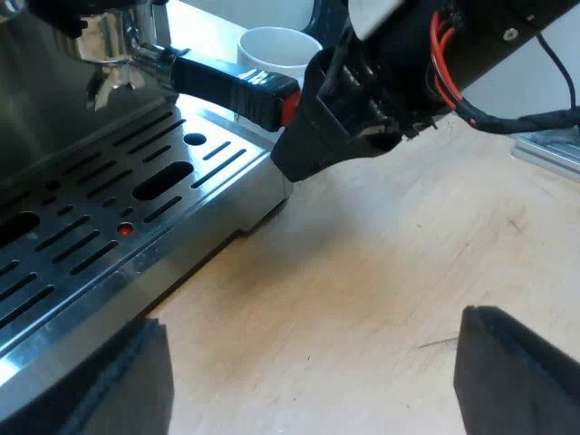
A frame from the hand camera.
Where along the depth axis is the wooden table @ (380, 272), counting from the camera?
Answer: Close to 45.0 cm.
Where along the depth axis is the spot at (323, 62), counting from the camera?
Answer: Close to 25.5 cm.
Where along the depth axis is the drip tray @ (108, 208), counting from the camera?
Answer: Close to 38.1 cm.
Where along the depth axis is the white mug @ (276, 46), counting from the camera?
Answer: Close to 54.9 cm.
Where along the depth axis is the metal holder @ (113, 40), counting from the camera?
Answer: Close to 32.1 cm.
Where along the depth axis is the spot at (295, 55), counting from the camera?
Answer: Close to 55.1 cm.
